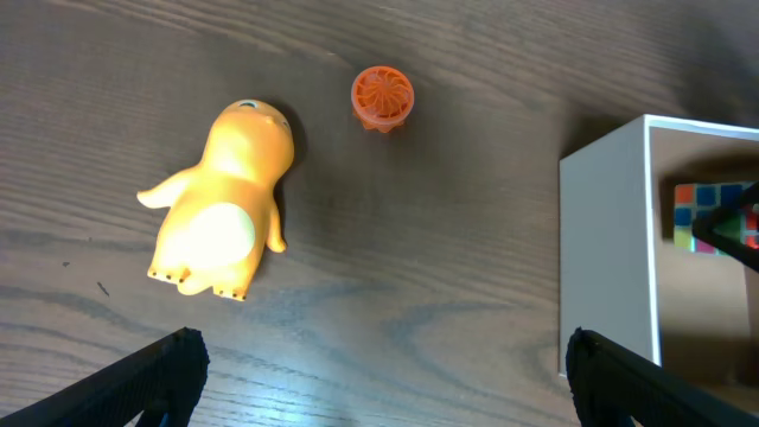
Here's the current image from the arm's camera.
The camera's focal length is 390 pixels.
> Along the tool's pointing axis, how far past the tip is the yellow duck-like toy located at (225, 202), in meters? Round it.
around 0.15 meters
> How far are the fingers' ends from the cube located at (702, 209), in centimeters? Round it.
around 34 centimeters
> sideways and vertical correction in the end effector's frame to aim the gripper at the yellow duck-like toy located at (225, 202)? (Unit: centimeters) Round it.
10 centimeters left, 3 centimeters down
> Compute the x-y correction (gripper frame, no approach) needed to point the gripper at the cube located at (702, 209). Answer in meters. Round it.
0.26 meters right, 0.06 meters down
